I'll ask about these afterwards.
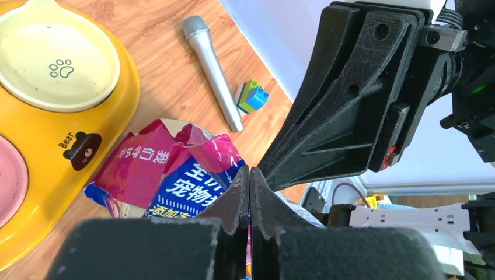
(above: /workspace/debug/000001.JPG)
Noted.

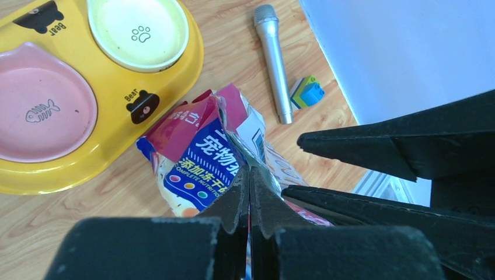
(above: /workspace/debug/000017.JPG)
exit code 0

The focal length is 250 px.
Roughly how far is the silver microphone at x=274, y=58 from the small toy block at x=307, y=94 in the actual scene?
9.5cm.
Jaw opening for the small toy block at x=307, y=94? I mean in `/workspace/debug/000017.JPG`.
6.6cm.
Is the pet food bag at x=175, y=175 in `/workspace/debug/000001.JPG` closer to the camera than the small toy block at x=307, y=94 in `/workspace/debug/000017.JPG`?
Yes.
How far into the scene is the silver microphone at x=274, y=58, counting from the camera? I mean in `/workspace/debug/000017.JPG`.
49.3cm.
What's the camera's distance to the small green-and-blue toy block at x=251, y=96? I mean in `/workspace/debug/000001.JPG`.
49.7cm.
